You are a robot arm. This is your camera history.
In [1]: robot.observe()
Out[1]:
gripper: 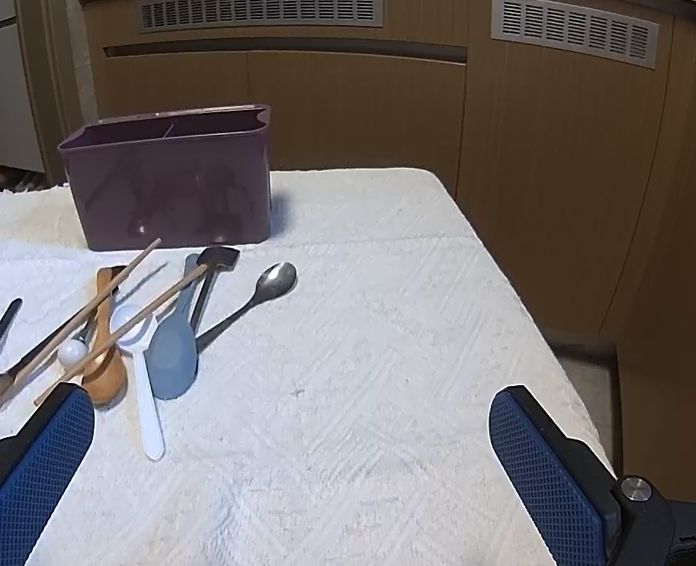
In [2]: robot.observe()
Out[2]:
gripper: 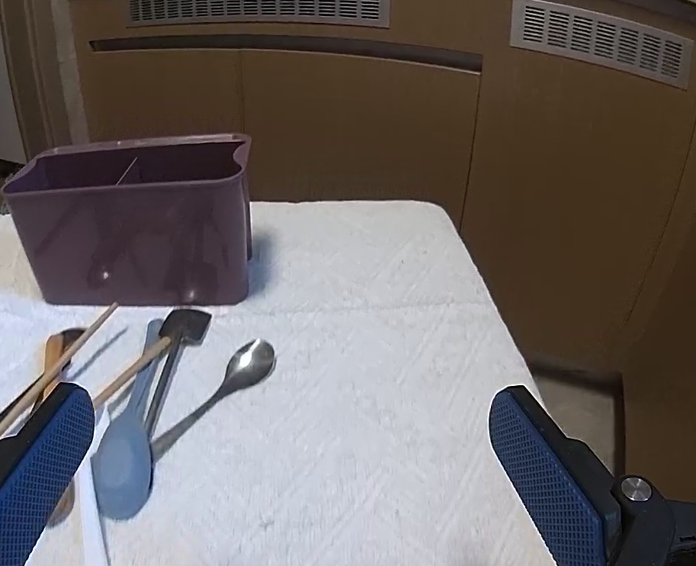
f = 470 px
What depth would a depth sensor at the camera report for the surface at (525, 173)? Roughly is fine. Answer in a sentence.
Looking through the camera, the surface at (525, 173) is about 72 cm away.
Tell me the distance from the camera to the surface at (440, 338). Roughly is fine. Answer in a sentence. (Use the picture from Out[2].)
The surface at (440, 338) appears at a camera distance of 33 cm.
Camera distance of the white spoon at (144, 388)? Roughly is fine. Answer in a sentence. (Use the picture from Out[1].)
The distance between the lens and the white spoon at (144, 388) is 27 cm.
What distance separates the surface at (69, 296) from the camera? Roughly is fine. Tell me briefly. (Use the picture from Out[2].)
The camera depth at the surface at (69, 296) is 33 cm.
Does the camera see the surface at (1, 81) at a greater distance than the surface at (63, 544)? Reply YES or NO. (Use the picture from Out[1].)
YES
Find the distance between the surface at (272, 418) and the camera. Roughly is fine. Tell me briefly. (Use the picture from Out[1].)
The depth of the surface at (272, 418) is 26 cm.
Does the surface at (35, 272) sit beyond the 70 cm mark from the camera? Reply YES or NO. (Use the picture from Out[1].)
NO
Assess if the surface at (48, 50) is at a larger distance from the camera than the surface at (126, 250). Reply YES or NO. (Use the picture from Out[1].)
YES
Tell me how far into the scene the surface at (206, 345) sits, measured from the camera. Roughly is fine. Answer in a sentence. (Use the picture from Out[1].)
The camera sees the surface at (206, 345) at a depth of 31 cm.
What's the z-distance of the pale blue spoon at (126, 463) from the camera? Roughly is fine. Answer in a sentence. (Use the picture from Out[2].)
Judging by eye, the pale blue spoon at (126, 463) is 22 cm from the camera.
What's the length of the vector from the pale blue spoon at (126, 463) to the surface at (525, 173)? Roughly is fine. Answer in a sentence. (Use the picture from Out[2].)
The distance separating the pale blue spoon at (126, 463) and the surface at (525, 173) is roughly 70 cm.
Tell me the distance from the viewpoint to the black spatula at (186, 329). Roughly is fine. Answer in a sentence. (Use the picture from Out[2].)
In camera coordinates, the black spatula at (186, 329) has a depth of 32 cm.
